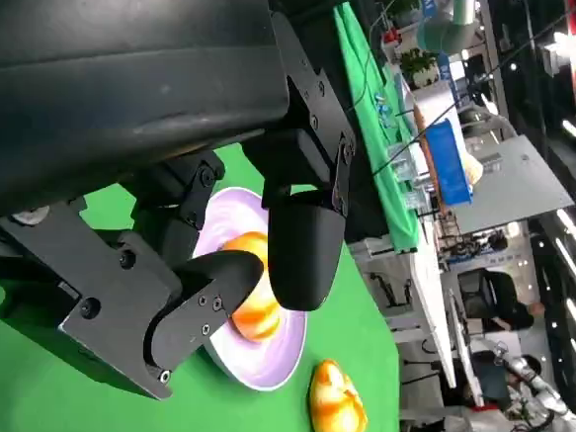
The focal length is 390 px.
<question>Does the gap between the lens and the plate near [272, 358] exceed 0.96 m? Yes or no?</question>
<answer>no</answer>
<question>Tell me the distance from the viewpoint to pixel [515, 269].</question>
<answer>4.20 m</answer>
<question>Figure out whether pixel [508, 429] or pixel [424, 383] is nearer the camera.</question>
<answer>pixel [508, 429]</answer>
